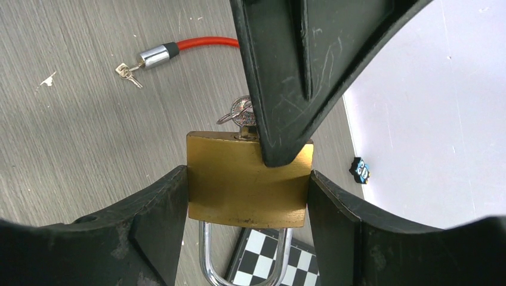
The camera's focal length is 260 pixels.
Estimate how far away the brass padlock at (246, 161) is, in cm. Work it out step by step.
Actual size ≈ 6.5 cm
Edge pixels: (187, 155), (310, 169)
Size in pixels = sqrt((310 - 187)^2 + (169 - 155)^2) = 124 px
Distance from the camera = focal length * actual size / size in pixels = 260 * 6.5 / 124 = 13.6 cm
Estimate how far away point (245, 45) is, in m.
0.09
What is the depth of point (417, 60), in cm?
56.4
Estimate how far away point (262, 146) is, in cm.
11.9
